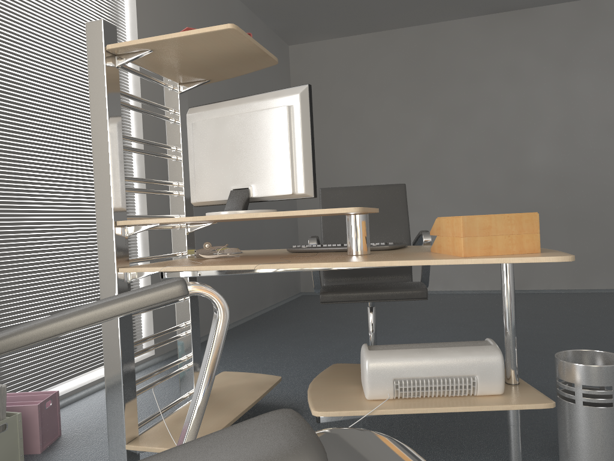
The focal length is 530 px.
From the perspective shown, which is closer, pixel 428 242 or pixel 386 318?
pixel 428 242

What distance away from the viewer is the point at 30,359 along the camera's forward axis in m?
2.58

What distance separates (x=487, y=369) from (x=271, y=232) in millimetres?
4055

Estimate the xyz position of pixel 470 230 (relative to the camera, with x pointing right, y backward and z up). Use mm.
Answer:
(460, -1497, 1)

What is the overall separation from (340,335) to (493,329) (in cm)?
113

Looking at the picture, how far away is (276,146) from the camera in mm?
1765

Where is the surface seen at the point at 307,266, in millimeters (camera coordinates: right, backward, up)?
(1, -1577, -106)

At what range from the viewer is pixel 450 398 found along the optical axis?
166 centimetres

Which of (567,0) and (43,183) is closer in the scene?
(43,183)

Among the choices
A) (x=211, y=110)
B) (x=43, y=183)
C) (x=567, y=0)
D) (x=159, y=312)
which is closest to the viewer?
(x=211, y=110)

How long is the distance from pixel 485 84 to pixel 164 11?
354 cm

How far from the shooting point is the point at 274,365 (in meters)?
3.23

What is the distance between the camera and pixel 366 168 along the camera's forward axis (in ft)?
20.1

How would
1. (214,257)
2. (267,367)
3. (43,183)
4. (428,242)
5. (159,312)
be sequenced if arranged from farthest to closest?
(159,312)
(267,367)
(43,183)
(428,242)
(214,257)

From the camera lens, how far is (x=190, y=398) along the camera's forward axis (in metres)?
2.25

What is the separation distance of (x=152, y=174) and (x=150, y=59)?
171 cm

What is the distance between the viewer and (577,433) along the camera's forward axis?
1676 millimetres

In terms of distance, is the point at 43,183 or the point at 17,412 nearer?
the point at 17,412

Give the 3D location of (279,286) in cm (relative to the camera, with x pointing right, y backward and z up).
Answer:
(-30, -570, -60)

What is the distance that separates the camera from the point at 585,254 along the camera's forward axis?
5.49m

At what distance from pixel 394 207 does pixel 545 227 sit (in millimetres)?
3351

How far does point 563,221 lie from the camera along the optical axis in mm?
5541

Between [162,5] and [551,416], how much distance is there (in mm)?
3452
